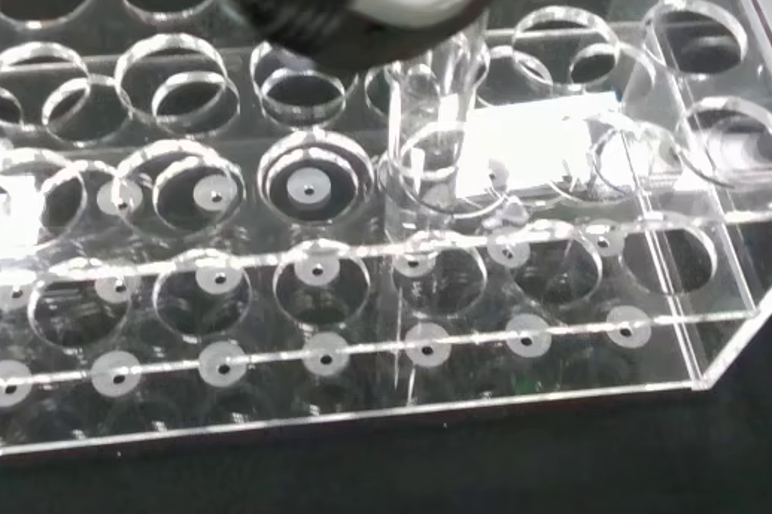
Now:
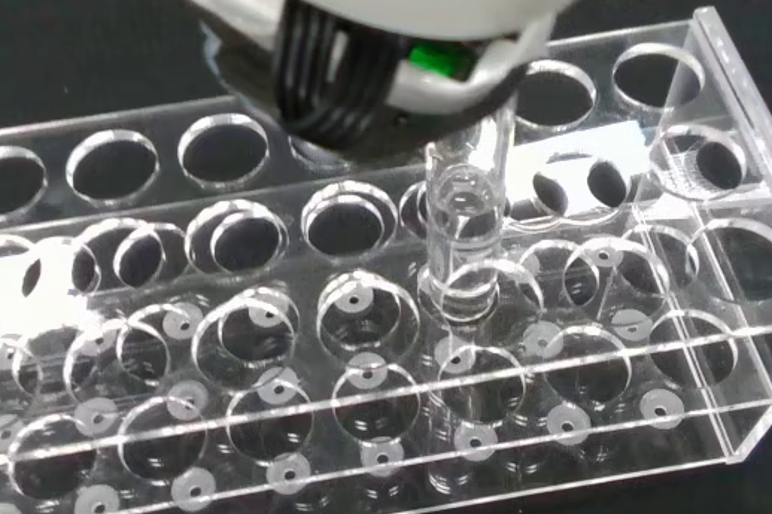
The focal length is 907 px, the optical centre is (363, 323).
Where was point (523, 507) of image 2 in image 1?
[473, 419]
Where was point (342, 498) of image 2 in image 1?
[278, 397]
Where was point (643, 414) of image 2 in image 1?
[609, 319]
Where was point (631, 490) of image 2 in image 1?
[587, 410]
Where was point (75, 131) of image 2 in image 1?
out of view
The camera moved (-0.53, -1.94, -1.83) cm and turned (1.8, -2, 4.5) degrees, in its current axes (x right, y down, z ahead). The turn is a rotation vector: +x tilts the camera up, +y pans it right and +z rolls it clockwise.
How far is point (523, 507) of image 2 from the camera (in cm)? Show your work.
Same point in image 1: (473, 419)
Lens distortion: small
Corrected for the turn = (473, 419) rotated by (-1.8, 2, -4.5) degrees = (514, 438)
Shift in y = 438 - 507 = -69 px
Pixels from centre = 438 - 323 = 115 px
Depth = (focal length × move down - pixels from centre × move ahead) / shift = (907 × (-1.94) - 115 × (-1.83)) / (-69) = (-1759.58 - (-210.45)) / (-69) = -1549.13 / (-69) = 22.5 cm
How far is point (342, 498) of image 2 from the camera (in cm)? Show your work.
Same point in image 1: (278, 397)
Lens distortion: small
Corrected for the turn = (278, 397) rotated by (-1.8, 2, -4.5) degrees = (317, 431)
Shift in y = 431 - 498 = -67 px
Pixels from centre = 431 - 323 = 108 px
Depth = (focal length × move down - pixels from centre × move ahead) / shift = (907 × (-1.94) - 108 × (-1.83)) / (-67) = (-1759.58 - (-197.64)) / (-67) = -1561.94 / (-67) = 23.3 cm
